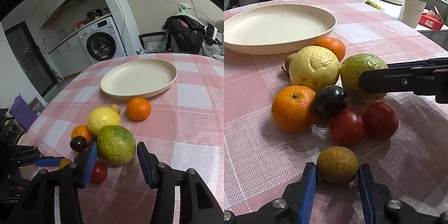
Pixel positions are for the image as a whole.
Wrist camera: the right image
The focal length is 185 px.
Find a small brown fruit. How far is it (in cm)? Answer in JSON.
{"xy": [338, 164], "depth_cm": 13.5}
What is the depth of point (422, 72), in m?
0.141
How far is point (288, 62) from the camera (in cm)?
23.2
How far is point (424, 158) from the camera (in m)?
0.183
